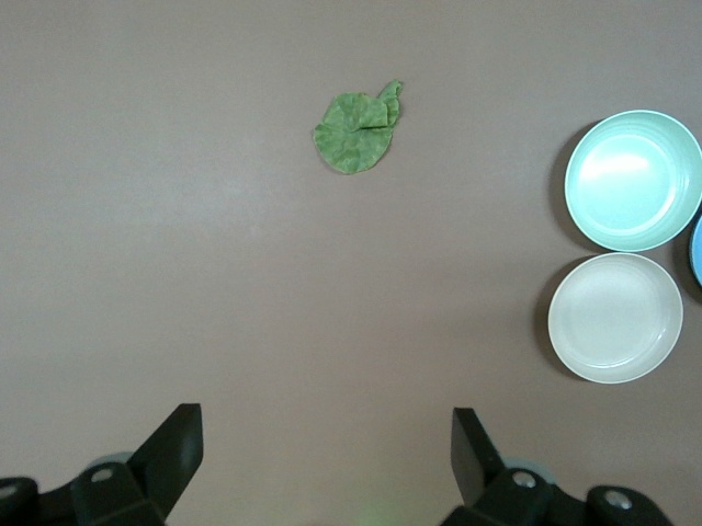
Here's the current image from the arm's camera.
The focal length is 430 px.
From the viewpoint of this photo, the surface at x=601, y=190 is 24.3 in away.
The lettuce at pixel x=359, y=130 sits 24.2 in from the camera.
The camera sees the surface at x=455, y=134 at a depth of 24.3 in.
The Euclidean distance from the lettuce at pixel x=359, y=130 to the surface at x=250, y=153 measures 6.4 in.
From where the picture was taken, the surface at x=274, y=492 is about 26.9 in away.
The direct distance between the surface at x=621, y=456 and the surface at x=274, y=492 works out to 22.0 in.
The distance of the surface at x=601, y=190 from the surface at x=93, y=87 is about 29.8 in.
